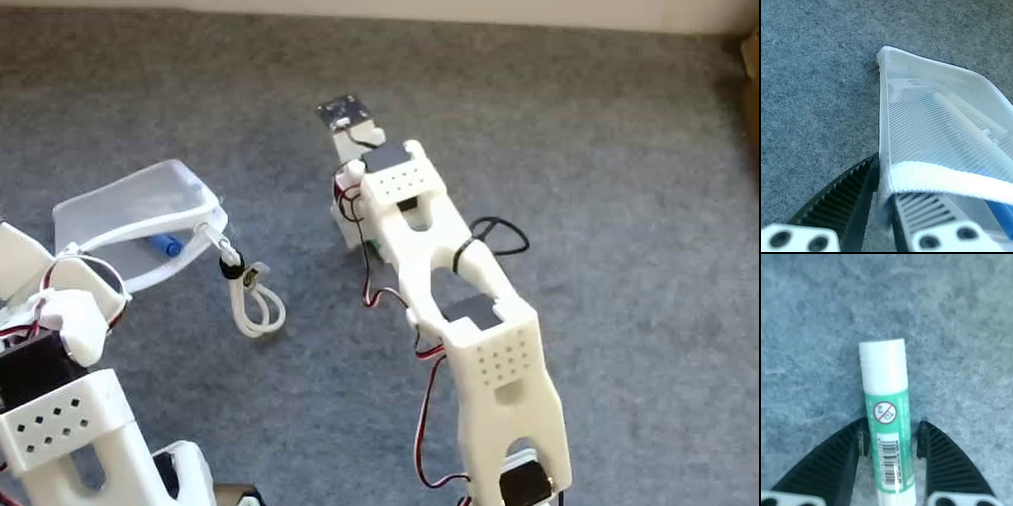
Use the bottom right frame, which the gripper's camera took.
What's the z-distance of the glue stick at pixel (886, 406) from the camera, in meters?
0.103 m, roughly.

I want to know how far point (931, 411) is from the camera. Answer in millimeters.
Depth: 117 mm.

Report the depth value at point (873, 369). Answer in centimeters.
Somewhere near 10.0 cm.

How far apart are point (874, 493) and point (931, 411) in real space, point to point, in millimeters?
That's roughly 55 mm.

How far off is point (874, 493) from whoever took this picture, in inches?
The camera is 5.1 in from point (874, 493).

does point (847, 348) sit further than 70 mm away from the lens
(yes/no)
Yes.

